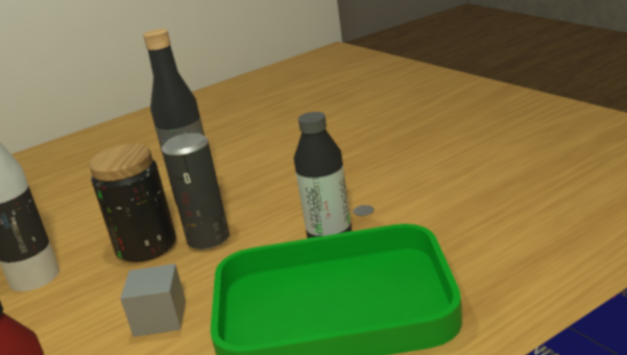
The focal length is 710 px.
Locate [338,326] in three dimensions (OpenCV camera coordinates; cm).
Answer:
(2.4, 14.4, 68.4)

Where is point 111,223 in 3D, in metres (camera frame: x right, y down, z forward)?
(-0.235, 0.054, 0.827)

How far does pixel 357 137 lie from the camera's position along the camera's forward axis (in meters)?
1.088

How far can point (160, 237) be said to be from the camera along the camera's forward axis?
2.764 ft

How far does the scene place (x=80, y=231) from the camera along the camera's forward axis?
943 millimetres

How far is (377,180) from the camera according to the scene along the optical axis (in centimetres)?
95.3

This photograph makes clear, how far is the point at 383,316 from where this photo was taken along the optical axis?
2.255 ft

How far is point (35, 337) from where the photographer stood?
0.555 metres

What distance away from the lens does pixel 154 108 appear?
35.48 inches

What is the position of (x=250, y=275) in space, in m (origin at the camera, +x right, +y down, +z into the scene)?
(-0.069, 0.108, 0.786)

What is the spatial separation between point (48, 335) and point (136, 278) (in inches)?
4.58

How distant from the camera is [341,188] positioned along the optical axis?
801 millimetres

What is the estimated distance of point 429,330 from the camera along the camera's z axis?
2.076 ft

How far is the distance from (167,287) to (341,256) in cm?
19.7
